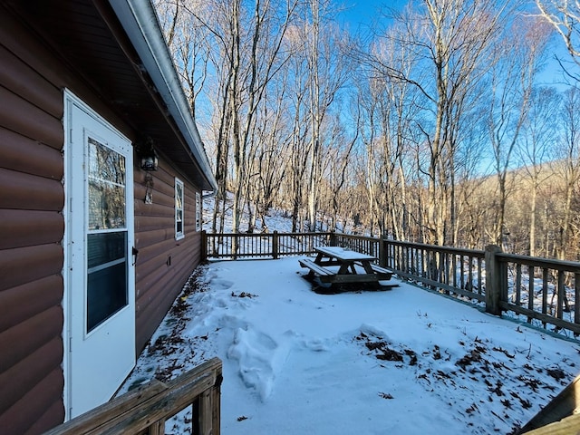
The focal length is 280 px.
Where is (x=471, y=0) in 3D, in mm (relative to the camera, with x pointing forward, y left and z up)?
(7188, -4715, 5632)

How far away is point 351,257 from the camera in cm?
499

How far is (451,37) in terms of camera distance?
7.30 m

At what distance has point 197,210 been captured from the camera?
27.6 feet

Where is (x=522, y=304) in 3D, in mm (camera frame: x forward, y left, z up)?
(3842, -3224, -1213)

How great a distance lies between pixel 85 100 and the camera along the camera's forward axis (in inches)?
70.9

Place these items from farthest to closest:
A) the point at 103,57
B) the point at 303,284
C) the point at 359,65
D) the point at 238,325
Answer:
the point at 359,65
the point at 303,284
the point at 238,325
the point at 103,57

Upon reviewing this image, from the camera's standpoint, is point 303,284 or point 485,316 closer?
point 485,316

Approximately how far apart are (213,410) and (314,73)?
13.3m

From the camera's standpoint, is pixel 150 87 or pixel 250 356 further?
pixel 250 356

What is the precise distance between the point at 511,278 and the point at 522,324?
39.8ft

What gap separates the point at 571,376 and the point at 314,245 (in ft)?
26.0

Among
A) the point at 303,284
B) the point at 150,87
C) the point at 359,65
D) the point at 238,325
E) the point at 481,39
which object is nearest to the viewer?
the point at 150,87

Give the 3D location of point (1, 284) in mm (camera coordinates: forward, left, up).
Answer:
(1111, 1158, -267)

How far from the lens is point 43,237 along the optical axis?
4.48 ft

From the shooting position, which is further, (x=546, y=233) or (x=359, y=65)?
(x=546, y=233)

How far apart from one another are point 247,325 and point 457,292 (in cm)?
336

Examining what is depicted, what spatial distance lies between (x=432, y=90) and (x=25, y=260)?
11.8m

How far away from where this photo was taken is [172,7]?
929 cm

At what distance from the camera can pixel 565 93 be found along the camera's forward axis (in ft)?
44.7

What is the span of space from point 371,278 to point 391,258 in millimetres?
1547

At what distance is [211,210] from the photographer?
62.2 ft

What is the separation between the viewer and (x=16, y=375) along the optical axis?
1.17 meters
